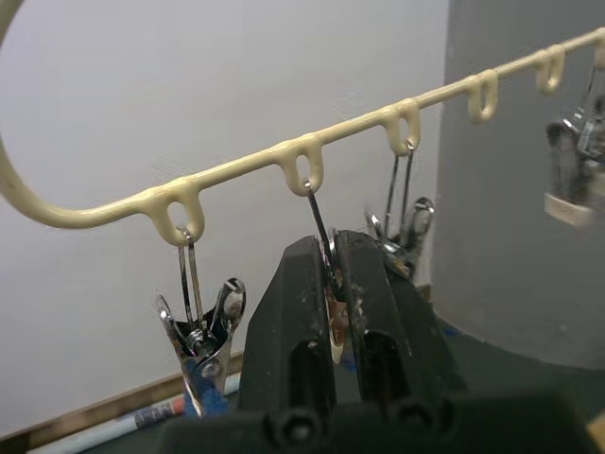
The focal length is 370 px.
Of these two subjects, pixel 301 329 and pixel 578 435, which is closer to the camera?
pixel 578 435

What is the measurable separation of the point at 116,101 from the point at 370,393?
27.02 inches

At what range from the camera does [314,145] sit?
11.8cm

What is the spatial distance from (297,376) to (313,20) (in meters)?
0.734

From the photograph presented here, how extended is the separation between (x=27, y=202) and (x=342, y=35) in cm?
70.2

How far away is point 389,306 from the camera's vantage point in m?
0.068

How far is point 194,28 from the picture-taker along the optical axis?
0.613 m

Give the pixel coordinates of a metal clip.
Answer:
(330, 284)

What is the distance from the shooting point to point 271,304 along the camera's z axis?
0.075 metres

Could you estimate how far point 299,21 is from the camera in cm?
66.8

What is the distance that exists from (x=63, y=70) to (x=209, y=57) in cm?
22.7

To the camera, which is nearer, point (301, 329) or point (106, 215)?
point (301, 329)

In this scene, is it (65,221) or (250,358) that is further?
(65,221)

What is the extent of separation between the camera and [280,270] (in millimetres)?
85

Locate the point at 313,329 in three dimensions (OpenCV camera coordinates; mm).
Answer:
(2, 18, 67)

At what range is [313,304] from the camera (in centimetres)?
7.2

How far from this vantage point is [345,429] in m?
0.050

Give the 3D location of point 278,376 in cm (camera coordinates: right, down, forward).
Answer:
(-0.4, 2.5, 6.1)
